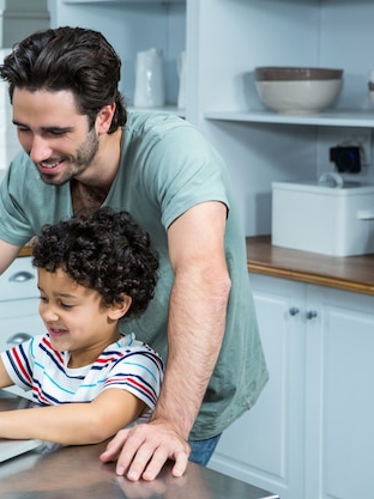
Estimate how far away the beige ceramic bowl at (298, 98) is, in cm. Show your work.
Edges: (256, 91), (341, 89)
Physical span ≈ 28.2 cm
Span in the image = √((341 - 256)² + (91 - 89)²) = 85 px
Focal length ≈ 1130 px
Depth = focal length · physical span / span in the image = 1130 · 28.2 / 85 = 374.9 cm
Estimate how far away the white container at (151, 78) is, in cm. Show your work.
Edges: (150, 48), (150, 108)
Physical span ≈ 23.3 cm
Span in the image = 108 - 48 = 60 px
Depth = focal length · physical span / span in the image = 1130 · 23.3 / 60 = 438.8 cm
